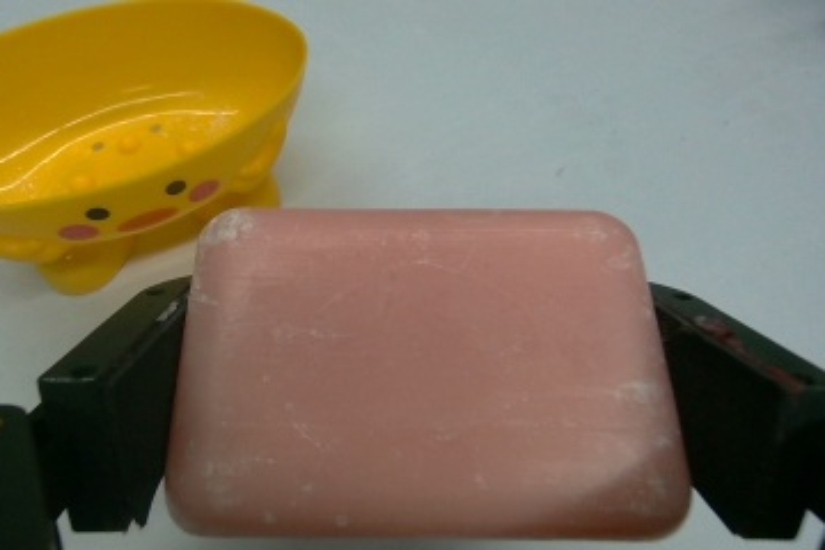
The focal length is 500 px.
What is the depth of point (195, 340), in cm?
7.6
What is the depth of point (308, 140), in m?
0.21
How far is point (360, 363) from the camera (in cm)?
7.4
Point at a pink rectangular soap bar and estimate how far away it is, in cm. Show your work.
Pixel: (425, 395)
Opposite edges: (182, 372), (666, 375)
Span in the image = √((666 − 182)² + (375 − 372)²) = 484 px
Real span ≈ 7.3 cm
Distance = focal length × real span / span in the image = 500 × 7.3 / 484 = 7.5 cm
